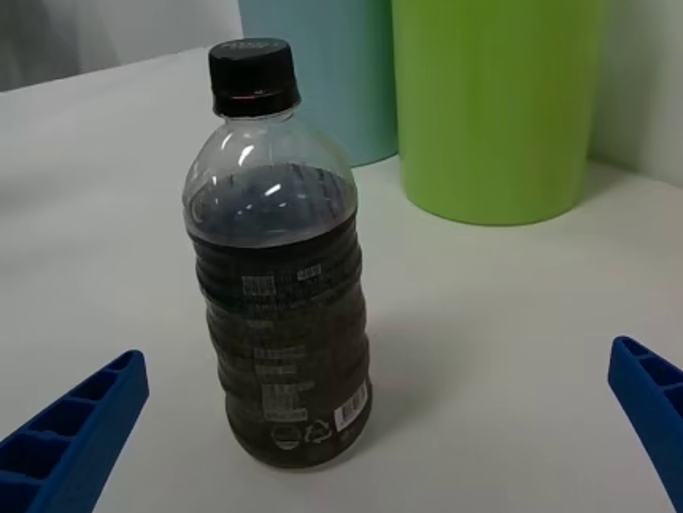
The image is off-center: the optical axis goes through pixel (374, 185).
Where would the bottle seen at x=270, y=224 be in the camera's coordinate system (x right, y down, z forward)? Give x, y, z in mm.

-37, 14, 223

